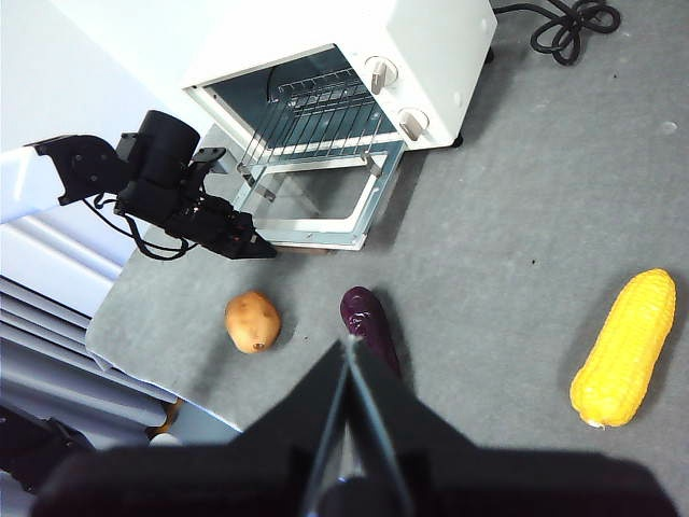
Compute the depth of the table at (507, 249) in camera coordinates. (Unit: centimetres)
49.9 cm.

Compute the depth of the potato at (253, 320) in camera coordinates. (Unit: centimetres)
59.1 cm.

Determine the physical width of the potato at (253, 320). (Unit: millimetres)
65 mm.

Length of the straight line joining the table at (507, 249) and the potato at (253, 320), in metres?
0.307 m.

